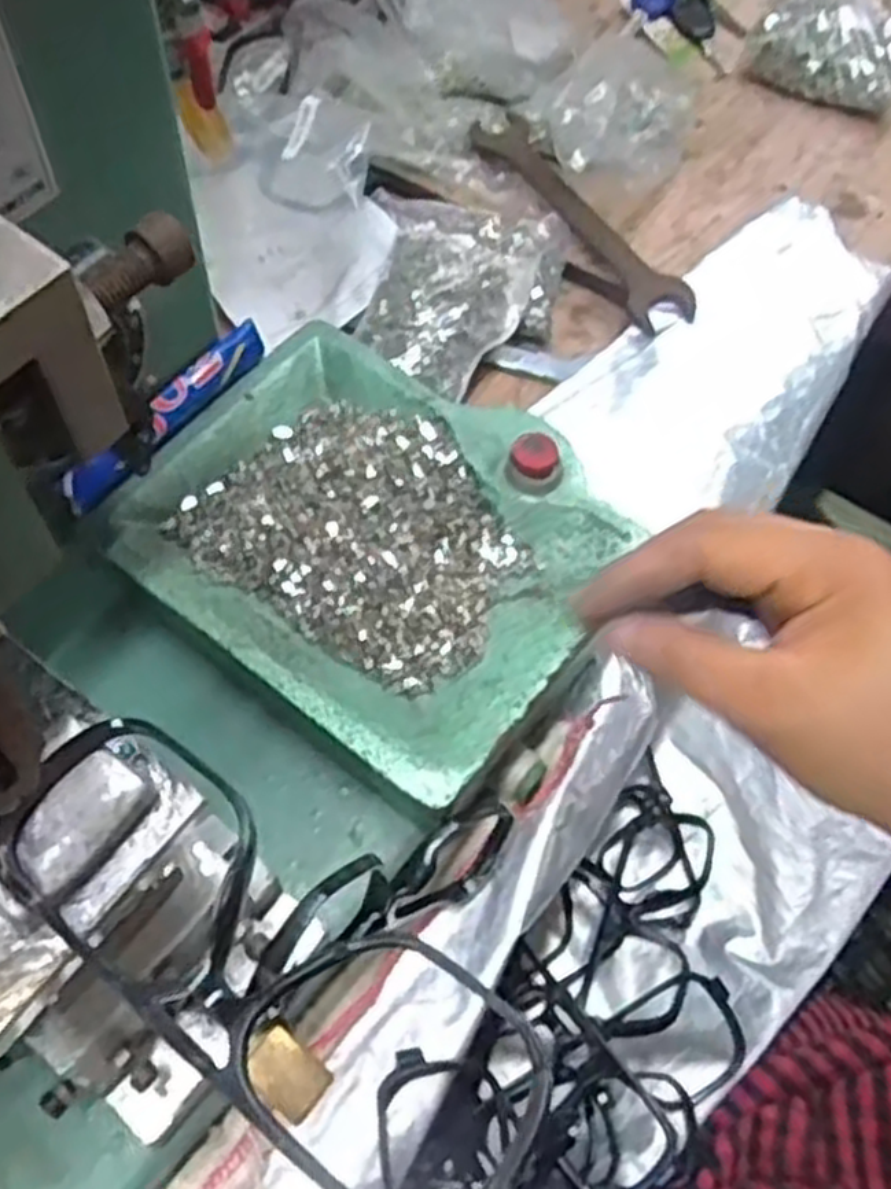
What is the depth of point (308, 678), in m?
0.419
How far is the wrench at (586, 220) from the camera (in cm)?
64.4
